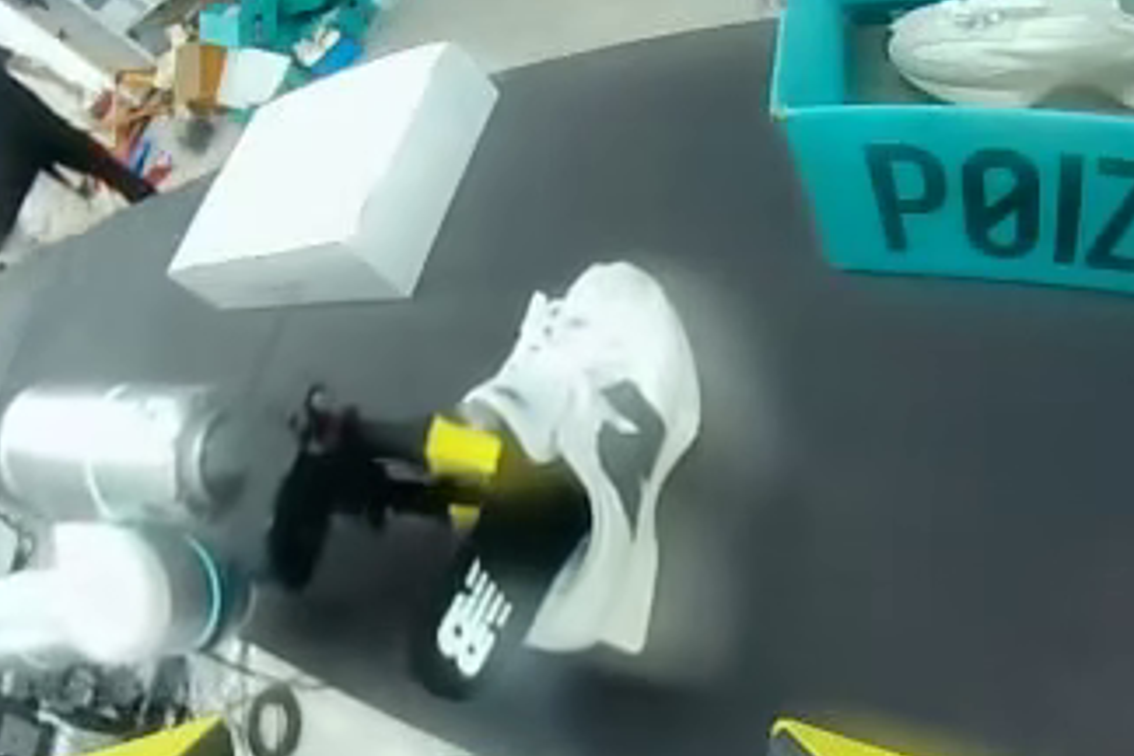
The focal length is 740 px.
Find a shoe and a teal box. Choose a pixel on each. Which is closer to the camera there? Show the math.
Shoe: at (593, 390), depth ≈ 46.6 cm
Teal box: at (1076, 197), depth ≈ 31.2 cm
Comparison: 31.2 < 46.6
Closer: teal box
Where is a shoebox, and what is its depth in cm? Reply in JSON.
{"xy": [330, 197], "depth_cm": 69.7}
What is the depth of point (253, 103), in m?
2.964
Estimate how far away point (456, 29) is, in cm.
243.9
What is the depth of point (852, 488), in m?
0.433
